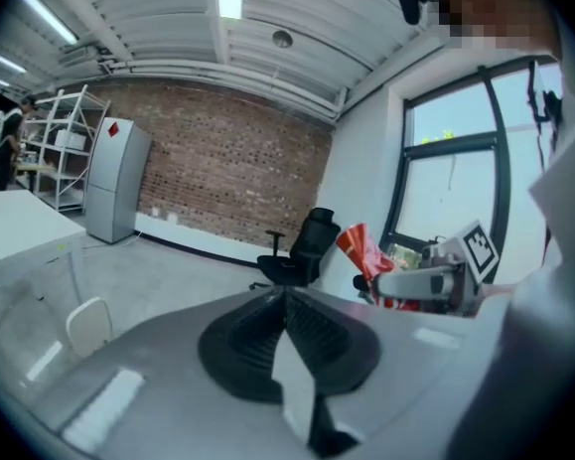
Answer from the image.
> I want the one farther from the camera, the surface at 244,278 or the surface at 203,287.
surface at 244,278
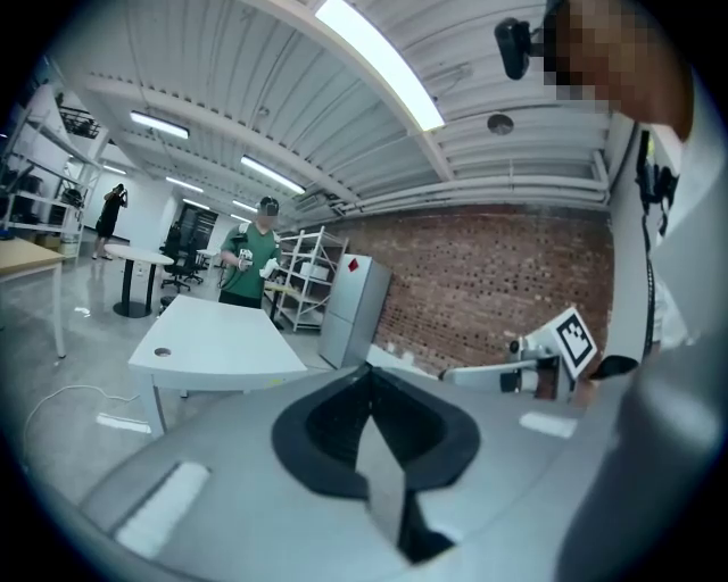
> I want the one farther from the camera, the surface at 347,249 or the surface at 395,240.
surface at 347,249
